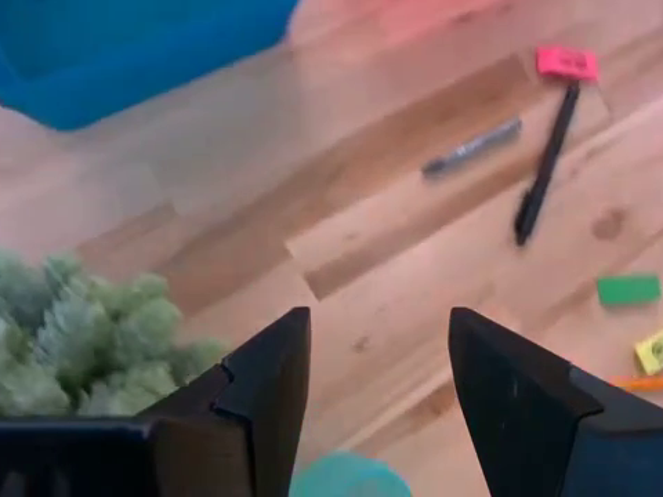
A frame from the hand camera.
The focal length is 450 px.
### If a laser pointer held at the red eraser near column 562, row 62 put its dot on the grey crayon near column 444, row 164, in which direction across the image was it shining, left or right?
left

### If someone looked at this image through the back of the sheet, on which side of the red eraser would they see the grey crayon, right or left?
right

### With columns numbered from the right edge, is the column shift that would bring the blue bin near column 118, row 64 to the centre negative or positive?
negative

